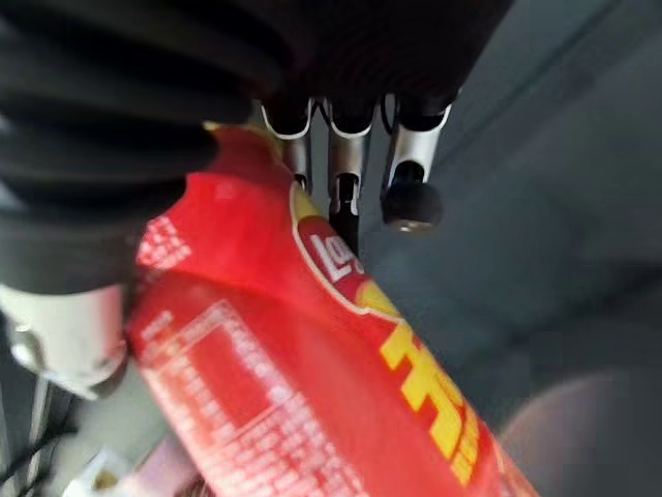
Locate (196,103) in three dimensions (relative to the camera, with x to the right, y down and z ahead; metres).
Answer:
(-0.018, -0.024, 0.049)

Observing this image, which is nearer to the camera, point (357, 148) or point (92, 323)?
point (92, 323)

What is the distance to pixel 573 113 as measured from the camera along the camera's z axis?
0.888ft

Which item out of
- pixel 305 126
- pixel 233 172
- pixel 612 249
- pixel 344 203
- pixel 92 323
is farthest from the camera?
pixel 612 249

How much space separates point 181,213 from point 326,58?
51 millimetres

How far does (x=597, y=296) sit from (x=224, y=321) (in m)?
0.407

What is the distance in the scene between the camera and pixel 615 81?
0.823 ft

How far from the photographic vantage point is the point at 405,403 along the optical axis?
0.256ft

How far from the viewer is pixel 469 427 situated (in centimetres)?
8.6

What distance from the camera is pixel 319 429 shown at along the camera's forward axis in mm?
72

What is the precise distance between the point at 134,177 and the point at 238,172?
45mm

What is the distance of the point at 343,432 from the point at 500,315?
390 millimetres

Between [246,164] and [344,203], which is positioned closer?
[246,164]

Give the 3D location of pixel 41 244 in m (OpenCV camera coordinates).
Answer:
(-0.041, -0.003, 0.049)

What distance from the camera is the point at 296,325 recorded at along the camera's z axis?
7.9cm

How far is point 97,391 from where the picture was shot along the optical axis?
0.079 meters

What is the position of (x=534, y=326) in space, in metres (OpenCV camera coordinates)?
(0.258, 0.074, 0.387)

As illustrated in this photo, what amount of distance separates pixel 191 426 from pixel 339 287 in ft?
0.160

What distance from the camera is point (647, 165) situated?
0.270 m

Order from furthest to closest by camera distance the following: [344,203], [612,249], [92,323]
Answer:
[612,249], [344,203], [92,323]

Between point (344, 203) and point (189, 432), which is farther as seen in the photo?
point (344, 203)

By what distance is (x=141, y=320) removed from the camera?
0.270 feet

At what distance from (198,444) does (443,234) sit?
1.126 feet
